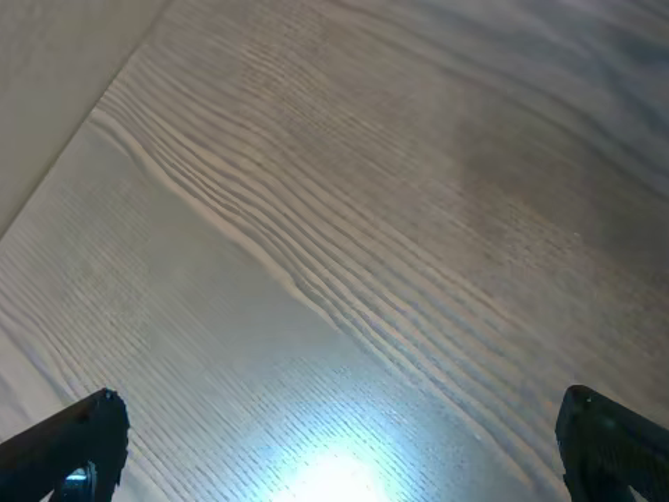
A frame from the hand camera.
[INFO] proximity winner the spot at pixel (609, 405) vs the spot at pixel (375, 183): the spot at pixel (609, 405)
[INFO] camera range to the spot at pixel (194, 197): 37 centimetres
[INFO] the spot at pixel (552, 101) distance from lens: 31 centimetres
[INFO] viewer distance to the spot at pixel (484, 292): 30 centimetres
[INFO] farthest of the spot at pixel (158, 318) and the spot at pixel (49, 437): the spot at pixel (158, 318)
